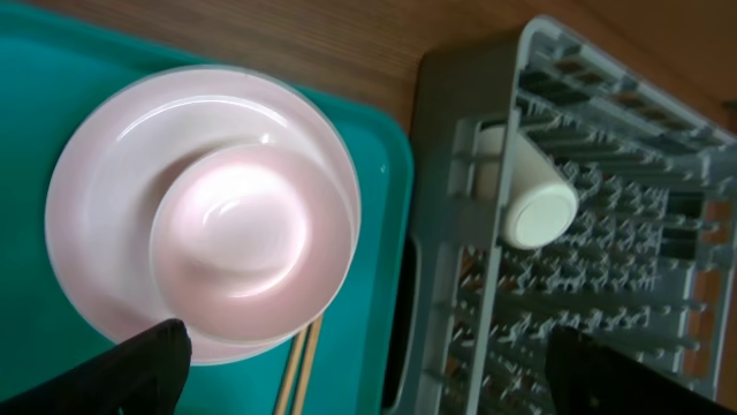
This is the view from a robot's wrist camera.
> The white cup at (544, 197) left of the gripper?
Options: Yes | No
No
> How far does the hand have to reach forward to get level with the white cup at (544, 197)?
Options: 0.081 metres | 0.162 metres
0.162 metres
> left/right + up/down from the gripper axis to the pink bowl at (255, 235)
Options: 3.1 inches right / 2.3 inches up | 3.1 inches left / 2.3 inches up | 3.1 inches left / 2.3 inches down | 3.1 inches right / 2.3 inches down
3.1 inches left / 2.3 inches down
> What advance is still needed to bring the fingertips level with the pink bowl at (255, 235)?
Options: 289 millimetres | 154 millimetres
154 millimetres
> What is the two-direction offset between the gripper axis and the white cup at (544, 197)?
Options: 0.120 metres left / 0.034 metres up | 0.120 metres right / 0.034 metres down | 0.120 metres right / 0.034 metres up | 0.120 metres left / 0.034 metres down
0.120 metres right / 0.034 metres down
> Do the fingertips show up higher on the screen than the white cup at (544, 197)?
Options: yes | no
no
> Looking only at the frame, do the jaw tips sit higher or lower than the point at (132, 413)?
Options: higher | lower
higher
